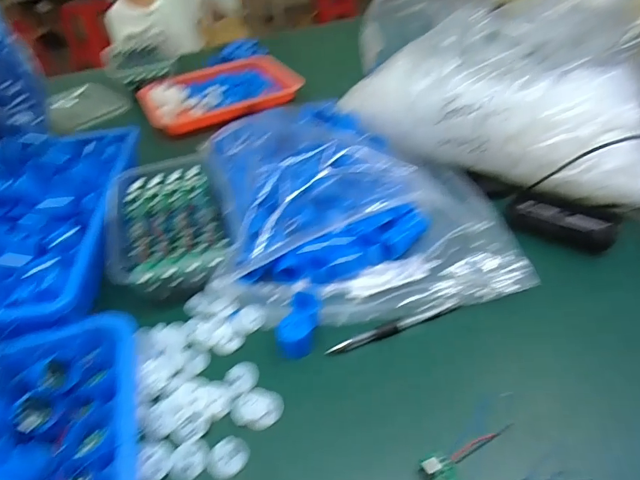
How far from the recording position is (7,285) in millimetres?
414

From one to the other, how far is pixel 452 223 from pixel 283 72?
1.911ft

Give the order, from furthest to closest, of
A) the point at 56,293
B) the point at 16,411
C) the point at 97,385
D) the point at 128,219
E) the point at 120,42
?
the point at 120,42
the point at 128,219
the point at 56,293
the point at 97,385
the point at 16,411

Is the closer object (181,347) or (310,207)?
(181,347)

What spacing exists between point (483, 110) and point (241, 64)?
60.1 centimetres

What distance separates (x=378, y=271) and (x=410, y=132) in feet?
0.716

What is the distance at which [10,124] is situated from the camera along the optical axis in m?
0.673

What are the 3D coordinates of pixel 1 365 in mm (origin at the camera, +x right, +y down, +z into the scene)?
(-276, 109, 353)

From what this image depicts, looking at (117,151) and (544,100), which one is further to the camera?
(117,151)

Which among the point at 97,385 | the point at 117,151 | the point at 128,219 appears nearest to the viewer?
the point at 97,385

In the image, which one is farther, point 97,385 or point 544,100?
point 544,100

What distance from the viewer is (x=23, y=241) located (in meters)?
0.462

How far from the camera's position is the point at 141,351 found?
0.389m

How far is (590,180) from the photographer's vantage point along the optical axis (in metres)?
0.501

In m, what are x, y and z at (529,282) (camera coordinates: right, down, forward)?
(0.198, 0.041, 0.413)

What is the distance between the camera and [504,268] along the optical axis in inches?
16.56

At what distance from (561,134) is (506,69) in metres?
0.096

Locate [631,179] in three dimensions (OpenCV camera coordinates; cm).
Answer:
(34.6, -6.7, 49.1)

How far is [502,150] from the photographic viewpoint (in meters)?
0.509

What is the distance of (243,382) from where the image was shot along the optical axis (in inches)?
14.61

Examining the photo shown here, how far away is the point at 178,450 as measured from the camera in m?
0.332

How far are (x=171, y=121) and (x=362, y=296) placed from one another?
1.791ft

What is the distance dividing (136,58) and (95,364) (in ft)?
2.724
